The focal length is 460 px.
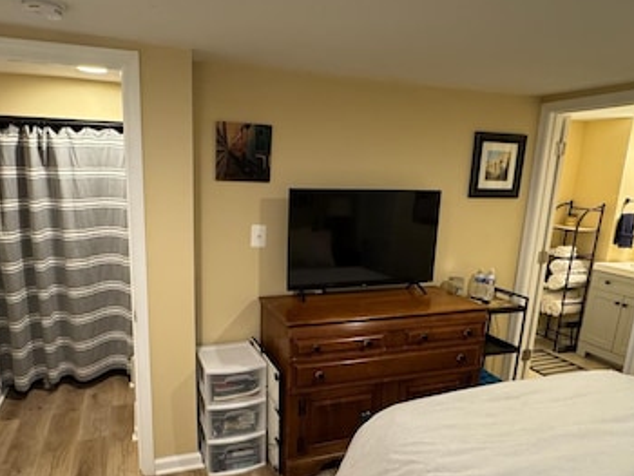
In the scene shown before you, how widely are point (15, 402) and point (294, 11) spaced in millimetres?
3089

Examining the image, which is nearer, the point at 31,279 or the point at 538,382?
the point at 538,382

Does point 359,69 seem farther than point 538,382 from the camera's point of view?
Yes

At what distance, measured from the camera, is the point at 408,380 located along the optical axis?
2568 millimetres

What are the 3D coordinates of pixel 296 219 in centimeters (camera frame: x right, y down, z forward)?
(-13, -9, 258)

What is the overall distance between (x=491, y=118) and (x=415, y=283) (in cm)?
123

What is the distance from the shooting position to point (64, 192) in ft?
10.1

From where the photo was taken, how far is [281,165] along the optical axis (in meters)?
2.68

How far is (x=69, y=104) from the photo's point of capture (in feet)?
10.1

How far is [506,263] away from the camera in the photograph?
345 cm

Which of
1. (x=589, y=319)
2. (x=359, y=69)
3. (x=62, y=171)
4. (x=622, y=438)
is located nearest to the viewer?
(x=622, y=438)

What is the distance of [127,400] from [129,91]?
7.11 ft

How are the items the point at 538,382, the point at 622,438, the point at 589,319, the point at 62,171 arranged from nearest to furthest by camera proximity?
1. the point at 622,438
2. the point at 538,382
3. the point at 62,171
4. the point at 589,319

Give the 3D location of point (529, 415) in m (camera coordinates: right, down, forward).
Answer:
(0.78, 0.67, 1.71)

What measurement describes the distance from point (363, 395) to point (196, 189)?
1449mm

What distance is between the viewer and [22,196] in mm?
2990

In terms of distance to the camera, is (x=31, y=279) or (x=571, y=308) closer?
(x=31, y=279)

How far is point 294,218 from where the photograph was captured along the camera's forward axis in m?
2.57

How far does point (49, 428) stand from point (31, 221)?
54.6 inches

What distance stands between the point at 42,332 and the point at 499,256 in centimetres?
334

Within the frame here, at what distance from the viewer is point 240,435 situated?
244 centimetres

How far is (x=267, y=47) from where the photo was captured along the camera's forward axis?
2.18 meters

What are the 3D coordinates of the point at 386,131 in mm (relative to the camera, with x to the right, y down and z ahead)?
(411, -638, 2951)
